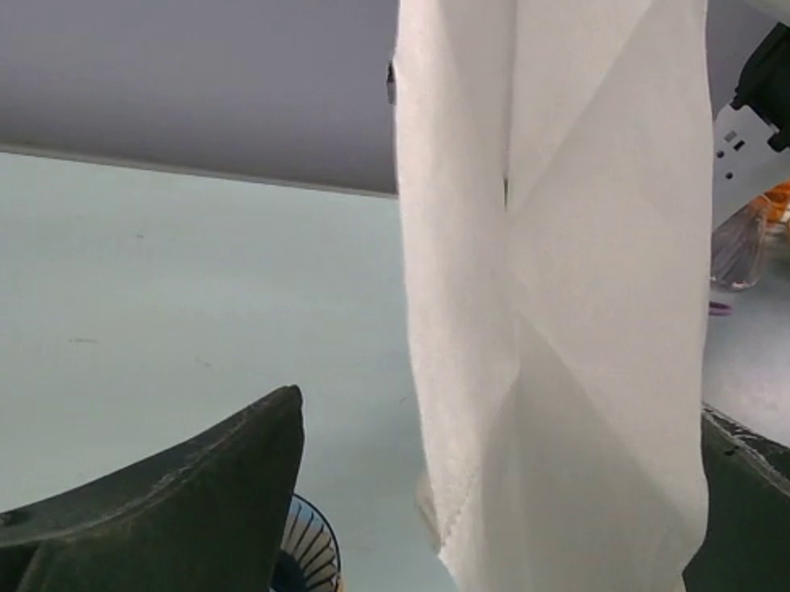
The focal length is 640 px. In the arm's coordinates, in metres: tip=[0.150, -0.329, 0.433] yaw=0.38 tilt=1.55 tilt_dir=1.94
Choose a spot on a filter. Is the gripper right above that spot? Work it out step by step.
Filter: at (560, 338)
Where the gripper would land: (476, 399)
Gap right in the image ~ 0.002 m
Gap up in the image ~ -0.029 m (as if seen from straight overhead; perspective puts the point's pixel above the landing spot)
Image right, in the arm's axes = (cos(yaw), sin(yaw)) = (cos(0.38), sin(0.38)) = (0.929, 0.371)
Image up, in the arm's axes = (-sin(yaw), cos(yaw)) = (-0.371, 0.929)
Move = gap right * image right + gap up * image up = 0.002 * (0.929, 0.371) + (-0.029) * (-0.371, 0.929) = (0.013, -0.026) m
New position = tip + move = (0.150, -0.329) + (0.013, -0.026) = (0.163, -0.355) m
Length of the move = sqrt(0.013**2 + (-0.026)**2) = 0.029 m
Lined up (within 0.02 m)? 0.029 >= 0.02, so no
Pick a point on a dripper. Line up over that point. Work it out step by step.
Dripper: at (292, 581)
Where the gripper would land: (476, 399)
Gap right in the image ~ -0.069 m
Gap up in the image ~ 0.036 m (as if seen from straight overhead; perspective puts the point's pixel below the landing spot)
Image right, in the arm's axes = (cos(yaw), sin(yaw)) = (cos(0.38), sin(0.38)) = (0.929, 0.371)
Image up, in the arm's axes = (-sin(yaw), cos(yaw)) = (-0.371, 0.929)
Move = gap right * image right + gap up * image up = -0.069 * (0.929, 0.371) + 0.036 * (-0.371, 0.929) = (-0.077, 0.008) m
New position = tip + move = (0.150, -0.329) + (-0.077, 0.008) = (0.073, -0.321) m
Length of the move = sqrt((-0.077)**2 + 0.008**2) = 0.077 m
Already lined up (within 0.02 m)? 0.077 >= 0.02, so no
